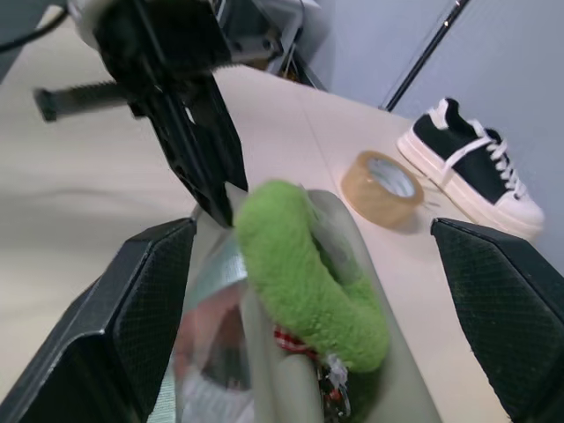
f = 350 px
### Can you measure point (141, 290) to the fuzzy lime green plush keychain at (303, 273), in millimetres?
Approximately 42 mm

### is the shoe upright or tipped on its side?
upright

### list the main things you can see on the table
fuzzy green plush, grey container, roll of tape, black and white sneaker, black robot gripper

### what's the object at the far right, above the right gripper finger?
a black sneaker with white laces and sole

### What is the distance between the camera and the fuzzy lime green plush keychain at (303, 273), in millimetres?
Approximately 92 mm

